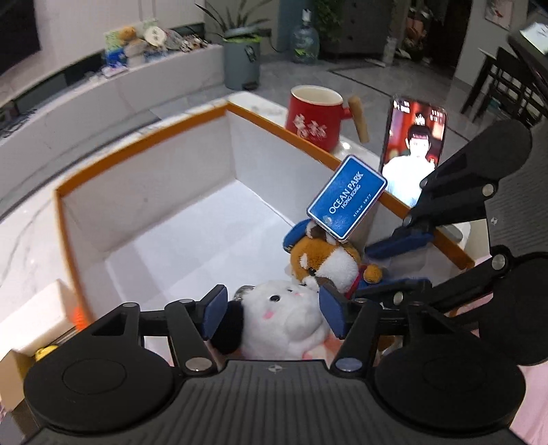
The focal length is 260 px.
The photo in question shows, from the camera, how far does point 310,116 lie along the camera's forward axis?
13.84 inches

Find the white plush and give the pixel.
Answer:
(284,318)

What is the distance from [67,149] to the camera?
1.168 metres

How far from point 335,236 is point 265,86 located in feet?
5.777

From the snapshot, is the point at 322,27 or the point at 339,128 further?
the point at 322,27

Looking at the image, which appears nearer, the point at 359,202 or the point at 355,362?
the point at 355,362

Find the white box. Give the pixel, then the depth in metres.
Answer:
(144, 192), 0.253 metres

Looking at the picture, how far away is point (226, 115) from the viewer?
0.268 meters

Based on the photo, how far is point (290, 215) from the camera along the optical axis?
296 millimetres

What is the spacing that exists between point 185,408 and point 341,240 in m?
0.170

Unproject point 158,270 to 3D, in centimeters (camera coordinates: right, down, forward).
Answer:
(-12.3, 4.7, 25.1)

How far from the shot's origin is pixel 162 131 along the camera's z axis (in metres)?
0.226

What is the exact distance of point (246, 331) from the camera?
0.163 meters

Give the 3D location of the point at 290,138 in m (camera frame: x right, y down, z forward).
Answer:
(0.017, -0.087, 0.242)

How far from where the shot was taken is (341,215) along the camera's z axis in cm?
19.4

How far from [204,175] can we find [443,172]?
0.837 feet

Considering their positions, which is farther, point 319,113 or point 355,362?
point 319,113

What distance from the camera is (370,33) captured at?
206.0 cm

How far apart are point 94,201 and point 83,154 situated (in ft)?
4.489
